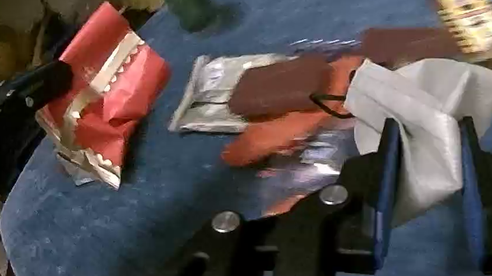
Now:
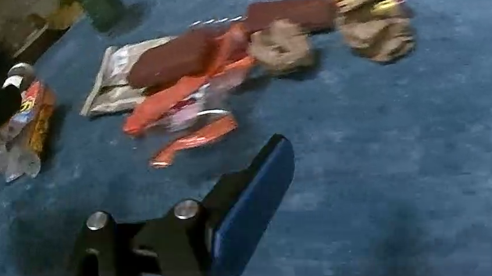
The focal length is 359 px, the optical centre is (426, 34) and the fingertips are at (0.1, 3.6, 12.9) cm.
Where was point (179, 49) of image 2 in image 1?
[291, 81]
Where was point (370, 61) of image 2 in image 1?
out of view
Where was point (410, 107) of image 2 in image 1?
out of view
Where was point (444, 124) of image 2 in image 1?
out of view
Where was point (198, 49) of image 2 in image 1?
[311, 82]
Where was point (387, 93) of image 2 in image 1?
out of view
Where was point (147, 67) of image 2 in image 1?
[251, 93]
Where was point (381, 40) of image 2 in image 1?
out of view
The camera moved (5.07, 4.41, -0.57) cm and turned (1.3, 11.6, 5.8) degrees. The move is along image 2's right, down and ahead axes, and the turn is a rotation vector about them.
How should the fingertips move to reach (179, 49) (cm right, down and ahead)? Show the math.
In image 1: (291, 81)
Lens distortion: noticeable, but triangulation still works here
Corrected for the turn = (291, 81) rotated by (-1.3, -11.6, -5.8) degrees = (206, 114)
Shift in y = 114 - 49 = 65 px
Pixels from centre = 114 - 34 = 80 px
Depth = (focal length · move down - pixels from centre · move ahead) / shift = (359 · 4.41 - 80 · (-0.57)) / 65 = (1583.19 - (-45.6)) / 65 = 1628.79 / 65 = 25.1 cm
Right of the camera ≈ -20.8 cm
Down from the camera ≈ 1.3 cm
Offset = (right, down, depth) - fingertips = (-20.8, 1.3, 25.1) - (0.1, 3.6, 12.9) = (-20.9, -2.3, 12.2) cm
Between the fingers? no
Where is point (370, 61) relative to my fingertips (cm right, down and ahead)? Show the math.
In image 1: out of view, so can't triangulate
Depth ≈ 28.8 cm
Right of the camera = (x - centre x) · depth / focal length = (370 - 426) · 28.8 / 359 = -4.5 cm
Down from the camera = (y - centre y) · depth / focal length = (61 - 34) · 28.8 / 359 = 2.2 cm
Offset = (right, down, depth) - fingertips = (-4.5, 2.2, 28.8) - (0.1, 3.6, 12.9) = (-4.6, -1.4, 15.9) cm
Between the fingers? no
